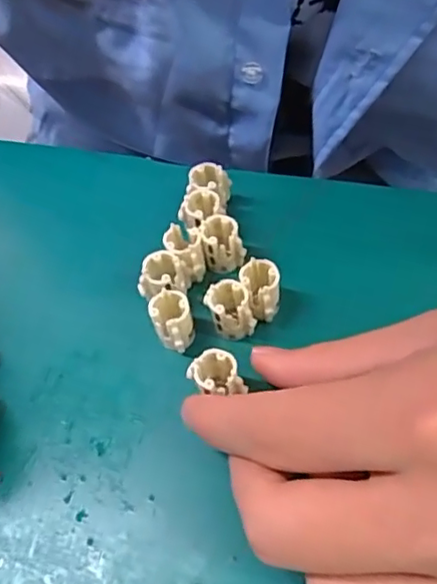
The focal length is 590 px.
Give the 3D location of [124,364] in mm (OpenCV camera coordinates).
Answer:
(-35, 27, 224)

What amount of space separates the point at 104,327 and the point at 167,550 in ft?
0.27

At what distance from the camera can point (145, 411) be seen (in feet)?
0.70

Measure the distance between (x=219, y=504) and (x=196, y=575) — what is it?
21 millimetres

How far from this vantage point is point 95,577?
18.9cm

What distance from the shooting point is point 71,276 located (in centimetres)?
24.6

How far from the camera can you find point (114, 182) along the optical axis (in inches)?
10.64

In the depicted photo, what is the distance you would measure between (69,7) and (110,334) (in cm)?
17.9

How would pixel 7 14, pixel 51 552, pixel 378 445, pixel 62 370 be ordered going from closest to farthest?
pixel 378 445 < pixel 51 552 < pixel 62 370 < pixel 7 14

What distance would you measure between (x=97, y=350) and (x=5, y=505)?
60mm

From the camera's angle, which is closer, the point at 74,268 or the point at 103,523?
the point at 103,523

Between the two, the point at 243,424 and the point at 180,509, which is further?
the point at 180,509

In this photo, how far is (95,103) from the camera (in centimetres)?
37.0

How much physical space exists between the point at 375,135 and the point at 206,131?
0.324 ft

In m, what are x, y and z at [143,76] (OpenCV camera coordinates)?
(-0.042, -0.120, 0.323)

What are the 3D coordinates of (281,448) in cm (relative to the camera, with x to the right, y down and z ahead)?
(1.6, 4.0, 15.9)

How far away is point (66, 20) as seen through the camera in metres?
0.30

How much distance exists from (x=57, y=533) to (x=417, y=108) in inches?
9.98

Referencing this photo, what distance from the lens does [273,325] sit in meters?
0.22

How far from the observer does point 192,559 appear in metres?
0.19

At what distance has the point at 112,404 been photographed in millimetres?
217

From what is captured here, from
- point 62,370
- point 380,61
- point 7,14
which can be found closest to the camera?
point 62,370

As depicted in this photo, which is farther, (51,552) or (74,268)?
(74,268)
